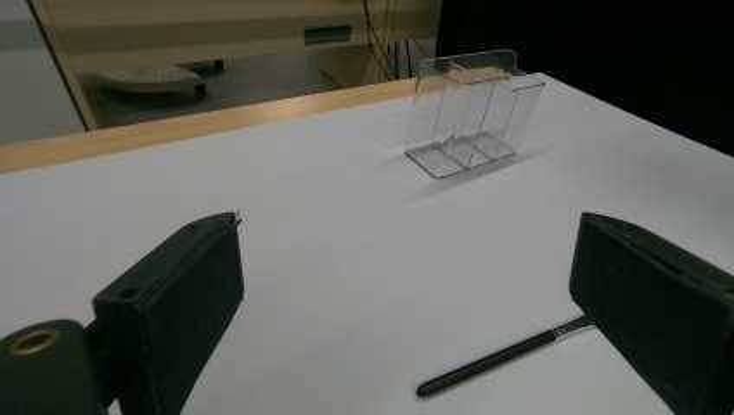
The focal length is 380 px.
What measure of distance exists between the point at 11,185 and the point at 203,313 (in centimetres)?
36.3

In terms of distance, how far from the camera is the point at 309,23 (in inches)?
58.31

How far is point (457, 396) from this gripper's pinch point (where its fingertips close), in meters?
0.15

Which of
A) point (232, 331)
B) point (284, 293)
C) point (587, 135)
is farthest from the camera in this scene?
point (587, 135)

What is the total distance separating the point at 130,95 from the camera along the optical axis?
5.761ft

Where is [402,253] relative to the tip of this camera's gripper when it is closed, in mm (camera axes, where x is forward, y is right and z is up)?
(184, 18, -29)

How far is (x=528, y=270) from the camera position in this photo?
29.6 cm

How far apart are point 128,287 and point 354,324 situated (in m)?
0.20

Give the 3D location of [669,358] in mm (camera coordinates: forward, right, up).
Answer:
(68, 55, -28)

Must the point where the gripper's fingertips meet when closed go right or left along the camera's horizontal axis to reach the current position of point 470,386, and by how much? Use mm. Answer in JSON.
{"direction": "right", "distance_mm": 51}

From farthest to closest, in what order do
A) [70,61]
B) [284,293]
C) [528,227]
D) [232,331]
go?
[70,61] > [528,227] > [284,293] > [232,331]

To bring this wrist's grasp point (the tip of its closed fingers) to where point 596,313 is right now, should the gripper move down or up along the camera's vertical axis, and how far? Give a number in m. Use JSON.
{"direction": "down", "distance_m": 0.017}

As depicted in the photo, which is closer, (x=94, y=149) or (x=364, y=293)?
(x=364, y=293)

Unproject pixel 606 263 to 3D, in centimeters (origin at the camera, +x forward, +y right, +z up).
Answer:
(8.2, 5.3, -1.2)

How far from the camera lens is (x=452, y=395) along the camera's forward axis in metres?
0.21

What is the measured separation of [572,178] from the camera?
407 mm

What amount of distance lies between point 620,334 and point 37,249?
346 mm

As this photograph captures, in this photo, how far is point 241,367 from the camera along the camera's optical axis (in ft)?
0.71

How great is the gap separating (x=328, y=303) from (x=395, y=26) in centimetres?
165.5

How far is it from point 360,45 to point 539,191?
1.59 metres

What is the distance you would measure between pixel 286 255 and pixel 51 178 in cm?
22.9

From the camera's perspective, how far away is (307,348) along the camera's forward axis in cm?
22.9

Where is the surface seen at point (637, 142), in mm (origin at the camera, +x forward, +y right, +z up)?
(489, 355, 85)

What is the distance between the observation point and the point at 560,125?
50.9 cm

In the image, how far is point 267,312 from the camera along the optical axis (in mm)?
246

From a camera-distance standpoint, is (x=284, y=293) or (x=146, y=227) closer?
(x=284, y=293)

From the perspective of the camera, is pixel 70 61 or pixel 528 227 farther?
pixel 70 61
